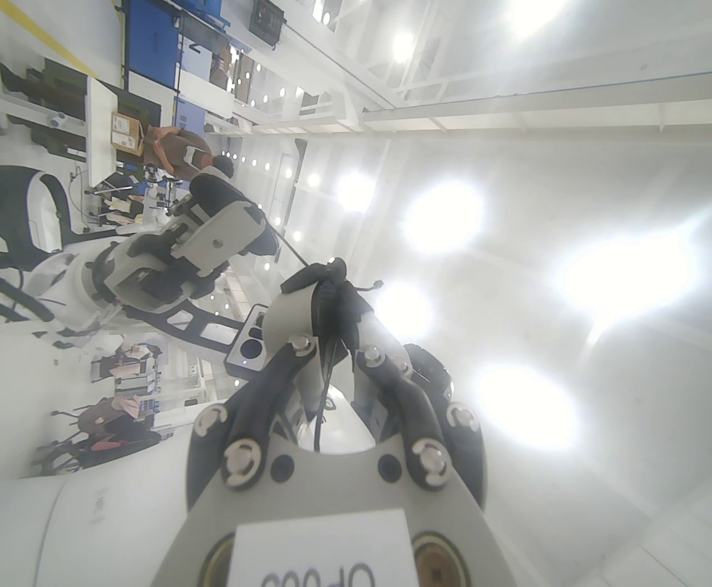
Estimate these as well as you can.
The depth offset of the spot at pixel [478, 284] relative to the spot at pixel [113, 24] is -0.56 metres.
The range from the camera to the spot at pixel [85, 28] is 2.84 metres.
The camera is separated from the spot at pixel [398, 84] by 3.84 metres.
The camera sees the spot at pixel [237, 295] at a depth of 5.93 metres.
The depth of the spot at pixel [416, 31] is 3.46 metres.
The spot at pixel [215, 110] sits 5.47 metres from the camera.
